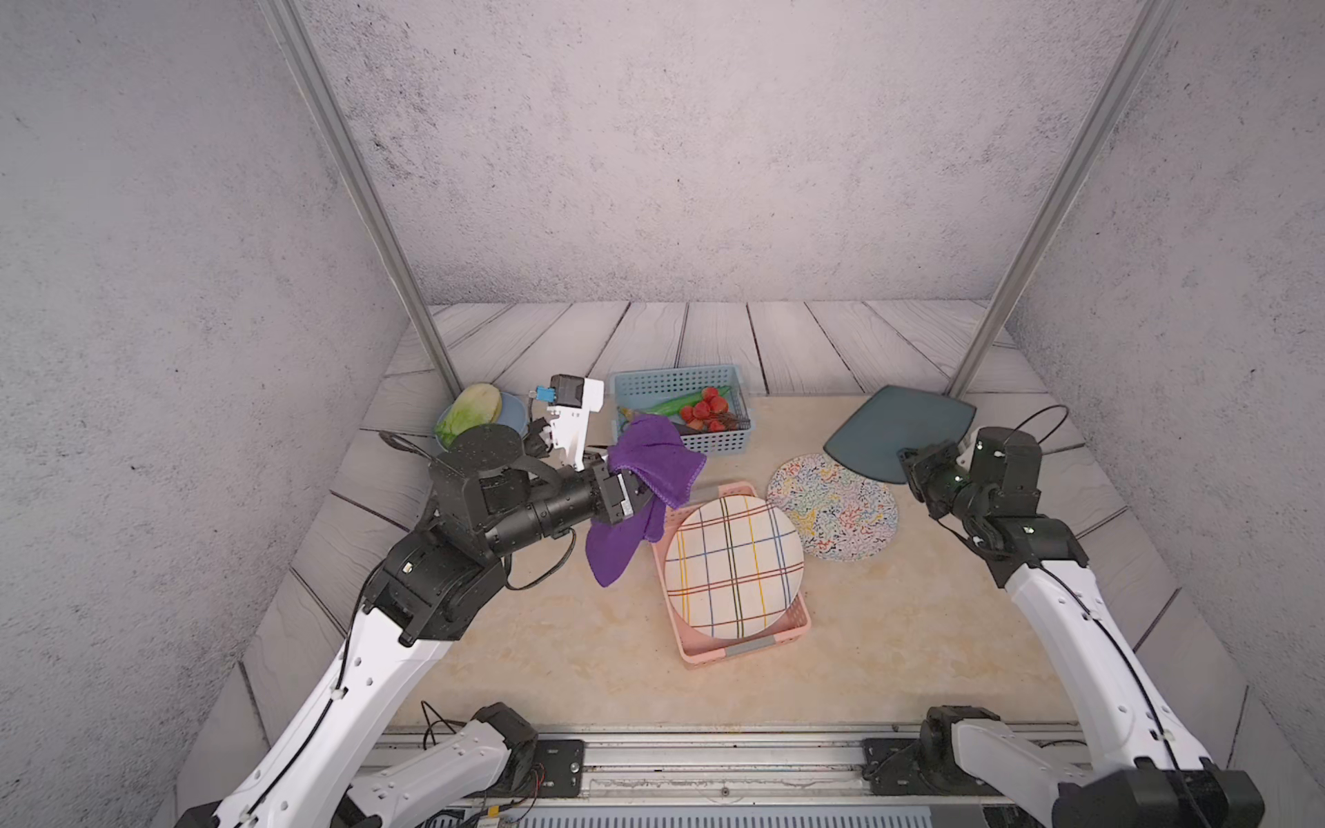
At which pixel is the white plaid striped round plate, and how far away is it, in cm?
(734, 567), 90.5 cm
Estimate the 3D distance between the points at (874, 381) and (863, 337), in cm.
14.3
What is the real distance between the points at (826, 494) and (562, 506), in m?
0.703
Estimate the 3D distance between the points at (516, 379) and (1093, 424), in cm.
114.2
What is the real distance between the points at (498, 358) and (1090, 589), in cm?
111.1
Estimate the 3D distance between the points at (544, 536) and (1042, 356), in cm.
97.4
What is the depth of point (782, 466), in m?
1.094
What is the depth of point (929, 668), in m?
0.841
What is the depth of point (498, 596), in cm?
44.3
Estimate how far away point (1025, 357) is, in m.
1.023
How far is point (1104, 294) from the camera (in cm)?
83.1
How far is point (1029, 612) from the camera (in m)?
0.505
